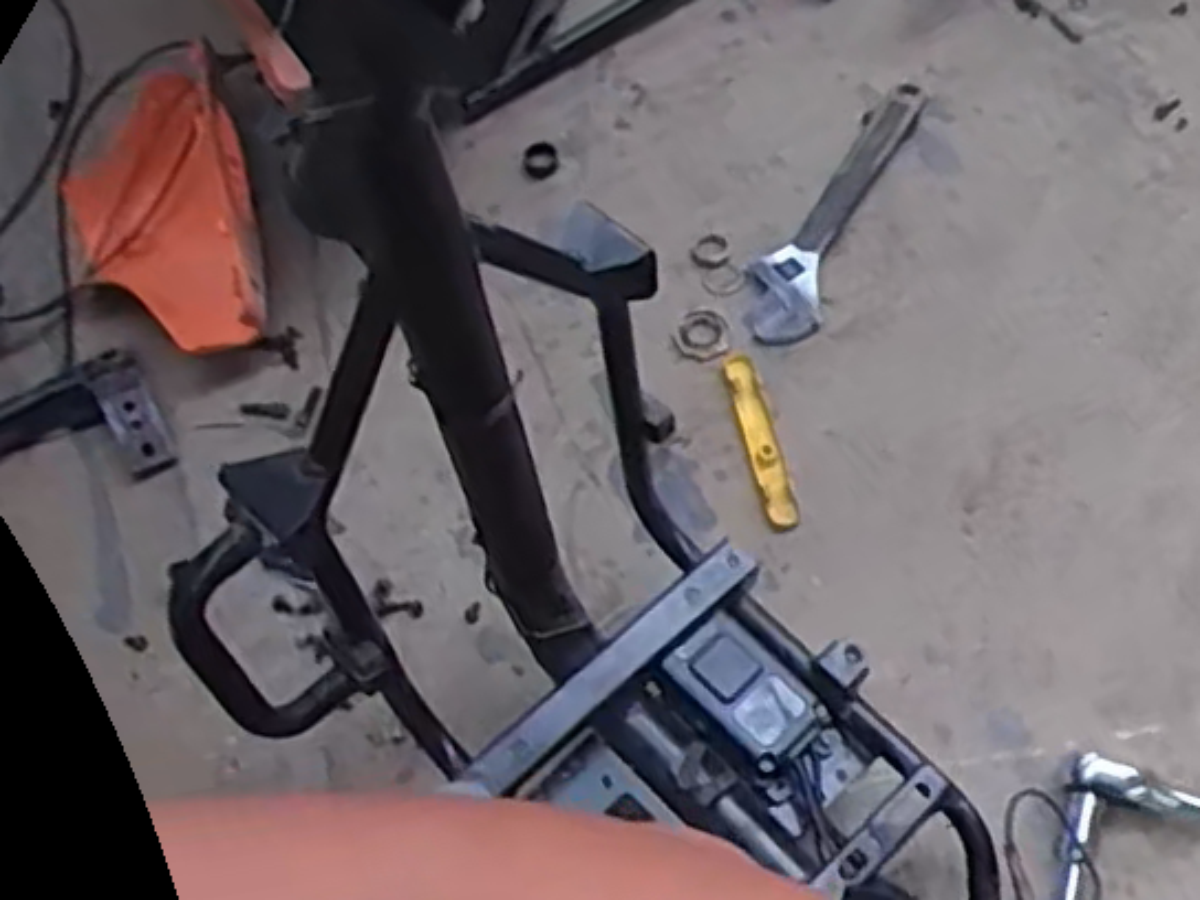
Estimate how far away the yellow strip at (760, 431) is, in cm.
95.1
